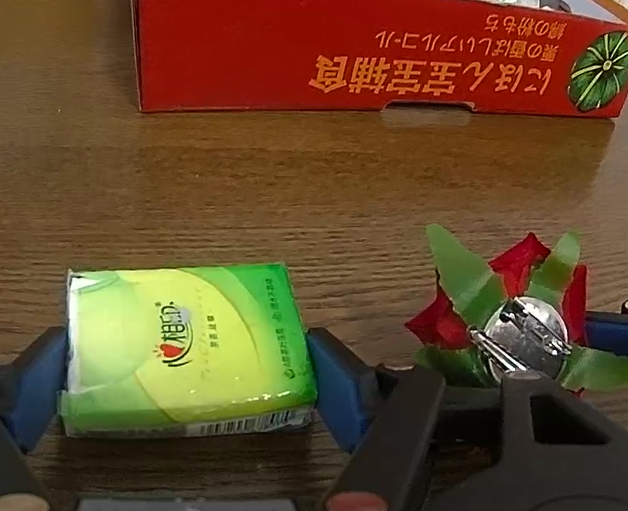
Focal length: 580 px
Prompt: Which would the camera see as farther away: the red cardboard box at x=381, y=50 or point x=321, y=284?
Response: the red cardboard box at x=381, y=50

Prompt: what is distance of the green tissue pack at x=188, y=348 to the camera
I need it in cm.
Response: 14.5 cm

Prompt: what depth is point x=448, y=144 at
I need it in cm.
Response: 29.7 cm

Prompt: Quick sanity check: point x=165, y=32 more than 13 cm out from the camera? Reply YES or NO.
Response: YES

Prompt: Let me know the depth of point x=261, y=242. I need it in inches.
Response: 8.7 in

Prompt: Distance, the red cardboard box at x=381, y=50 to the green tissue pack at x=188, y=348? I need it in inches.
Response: 7.8 in

